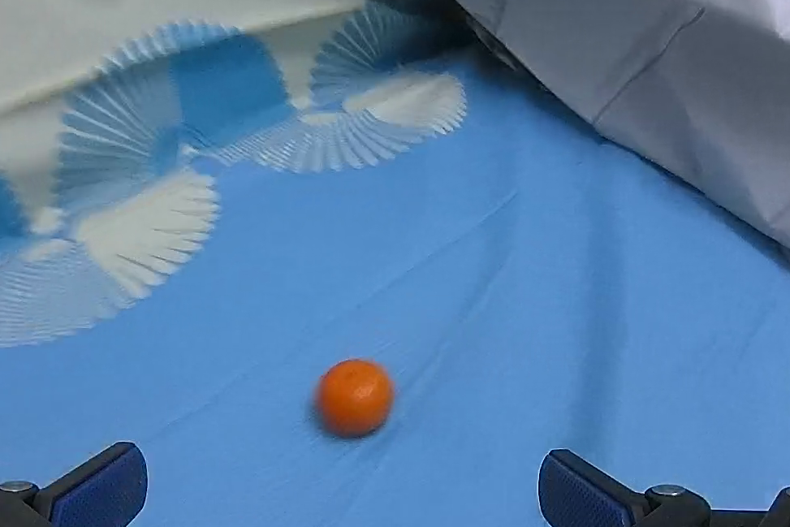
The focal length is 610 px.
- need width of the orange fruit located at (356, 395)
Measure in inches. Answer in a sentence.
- The width of the orange fruit located at (356, 395) is 1.5in.
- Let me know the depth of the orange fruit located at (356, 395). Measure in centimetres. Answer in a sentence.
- The distance between the lens and the orange fruit located at (356, 395) is 29.1cm.
